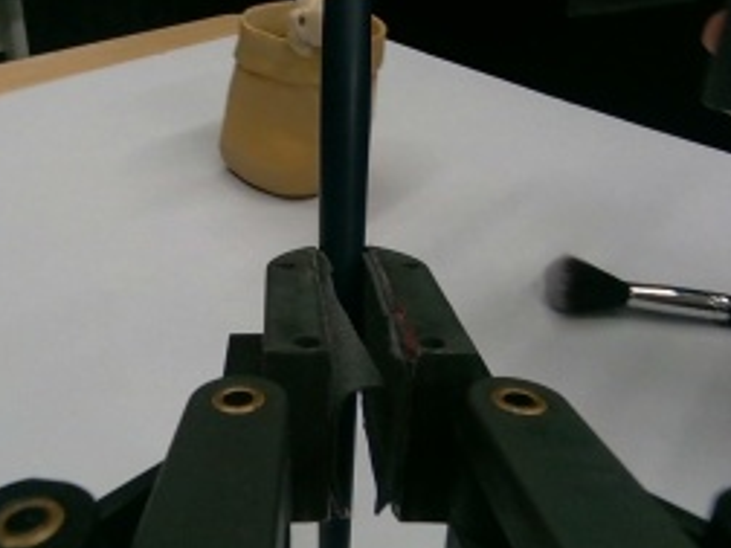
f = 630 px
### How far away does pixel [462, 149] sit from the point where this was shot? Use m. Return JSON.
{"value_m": 0.408}

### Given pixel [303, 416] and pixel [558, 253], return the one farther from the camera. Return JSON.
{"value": "pixel [558, 253]"}

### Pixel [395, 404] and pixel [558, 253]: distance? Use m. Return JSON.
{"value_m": 0.264}

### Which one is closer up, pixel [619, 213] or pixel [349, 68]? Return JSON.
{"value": "pixel [349, 68]"}

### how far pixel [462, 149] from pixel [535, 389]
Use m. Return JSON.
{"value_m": 0.346}

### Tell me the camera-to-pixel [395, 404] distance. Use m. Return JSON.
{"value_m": 0.081}

